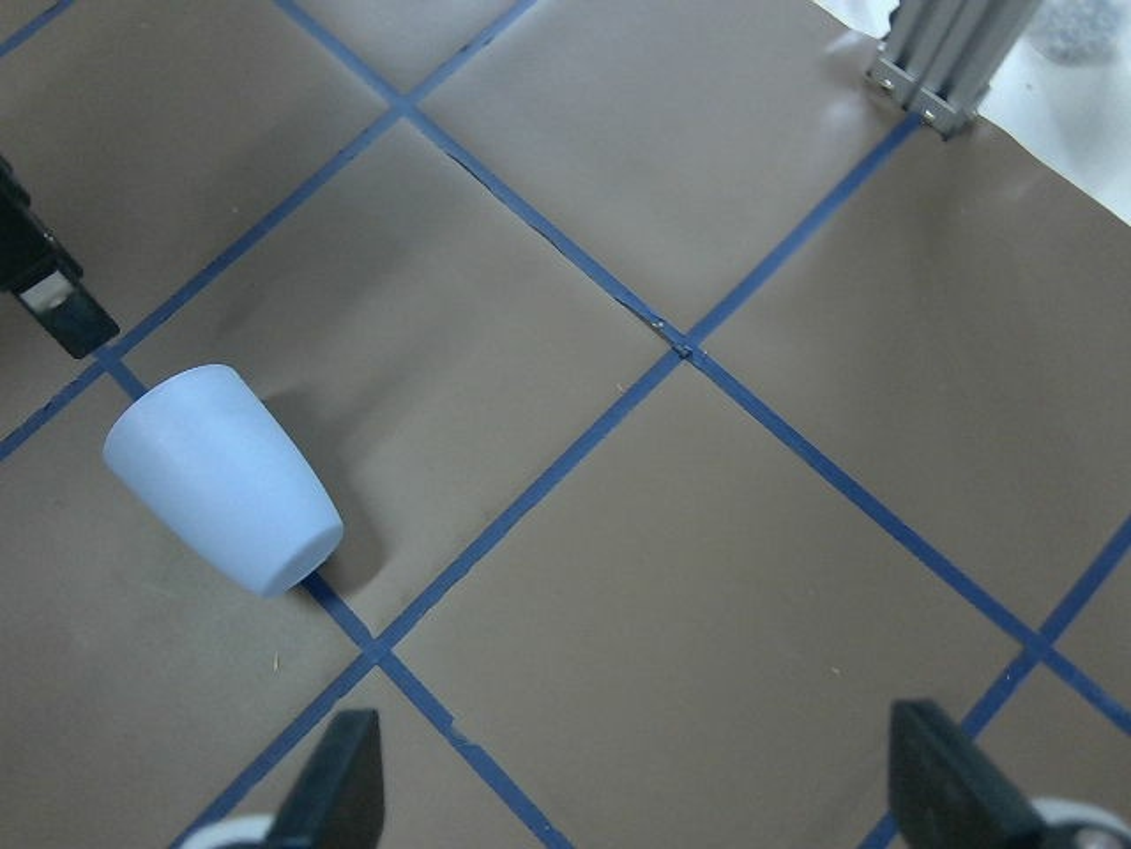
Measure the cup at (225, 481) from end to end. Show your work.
Actual span ≈ 11.6 cm
Opposite edges: (149, 392), (306, 576)
Span in the image = √((306 - 149)² + (576 - 392)²) = 242 px
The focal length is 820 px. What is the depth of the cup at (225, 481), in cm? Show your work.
Depth = focal length · actual span / span in the image = 820 · 11.6 / 242 = 39.3 cm
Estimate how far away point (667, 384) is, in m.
0.470
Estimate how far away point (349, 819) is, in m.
0.124
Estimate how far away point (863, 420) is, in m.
0.461
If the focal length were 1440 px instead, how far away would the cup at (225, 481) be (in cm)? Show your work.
Depth = focal length · actual span / span in the image = 1440 · 11.6 / 242 = 69.0 cm
